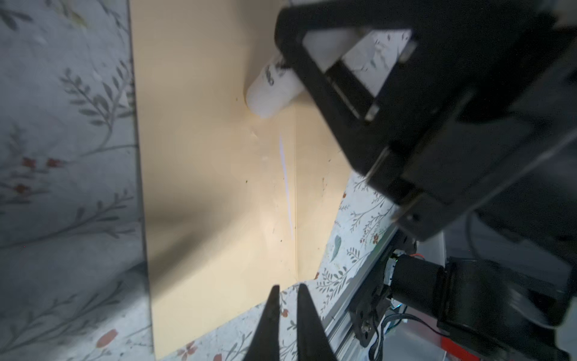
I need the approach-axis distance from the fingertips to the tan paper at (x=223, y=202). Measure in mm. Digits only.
53

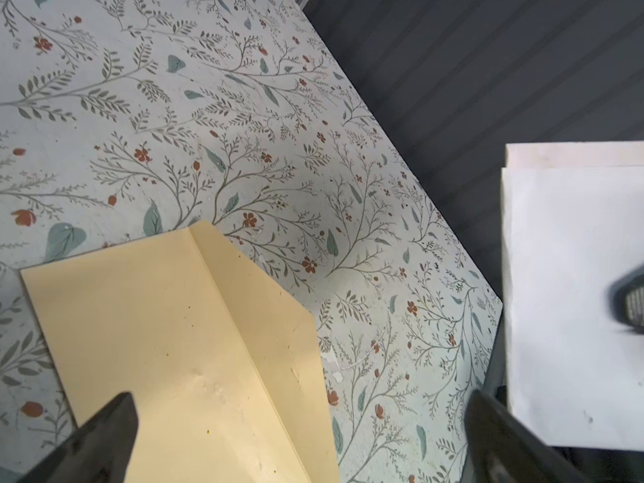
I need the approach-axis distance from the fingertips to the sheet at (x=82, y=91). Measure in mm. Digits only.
229

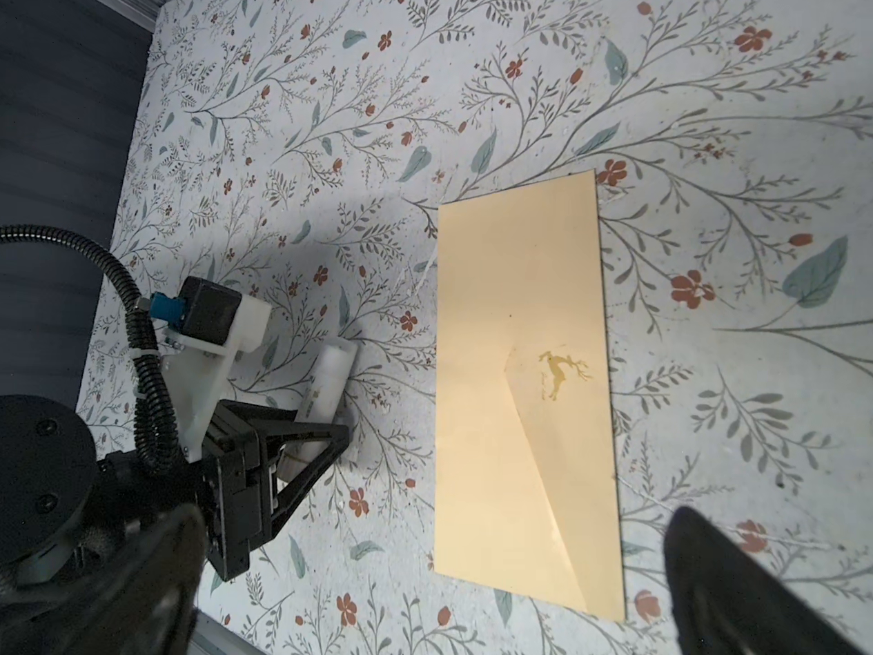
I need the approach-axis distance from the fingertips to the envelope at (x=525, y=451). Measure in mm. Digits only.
125

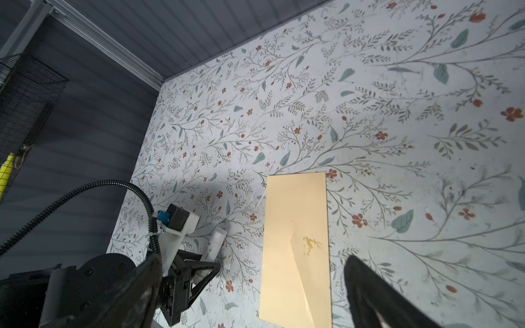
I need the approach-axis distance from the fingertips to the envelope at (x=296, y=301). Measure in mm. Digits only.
92

